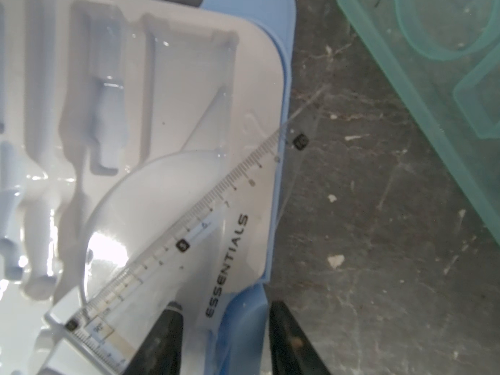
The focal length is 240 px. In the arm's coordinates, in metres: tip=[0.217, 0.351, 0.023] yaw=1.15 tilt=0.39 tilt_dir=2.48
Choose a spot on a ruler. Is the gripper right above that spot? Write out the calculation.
Ruler: pixel (94, 332)
Spot straight below the gripper: (231, 311)
Error right in the image: about -0.049 m
Error up in the image: about -0.002 m
Image right, in the arm's axes = (cos(yaw), sin(yaw)) = (cos(1.15), sin(1.15)) = (0.408, 0.913)
Image up, in the arm's axes = (-sin(yaw), cos(yaw)) = (-0.913, 0.408)
Move = error right * image right + error up * image up = -0.049 * (0.408, 0.913) + (-0.002) * (-0.913, 0.408) = (-0.018, -0.046) m
Target = tip + move = (0.217, 0.351) + (-0.018, -0.046) = (0.199, 0.305) m
Distance to move = sqrt((-0.018)^2 + (-0.046)^2) = 0.049 m
Lined up (within 0.02 m)? 0.049 >= 0.02, so no
